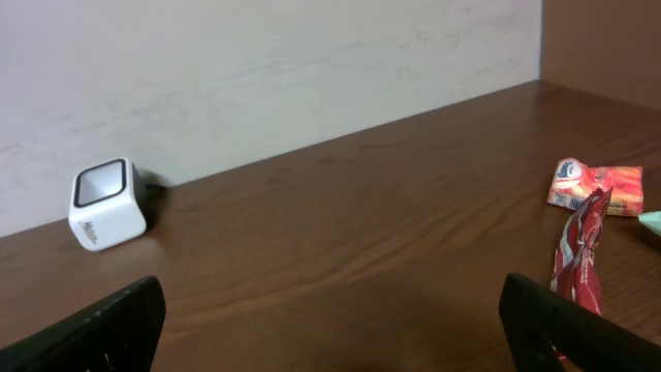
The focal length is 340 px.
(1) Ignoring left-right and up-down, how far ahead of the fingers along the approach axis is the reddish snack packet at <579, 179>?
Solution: about 22.2 centimetres
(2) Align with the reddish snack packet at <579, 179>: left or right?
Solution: right
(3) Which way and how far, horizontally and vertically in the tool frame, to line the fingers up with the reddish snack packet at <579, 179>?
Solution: right 24.0 centimetres, down 5.6 centimetres
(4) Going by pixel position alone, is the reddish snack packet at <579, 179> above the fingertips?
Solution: yes
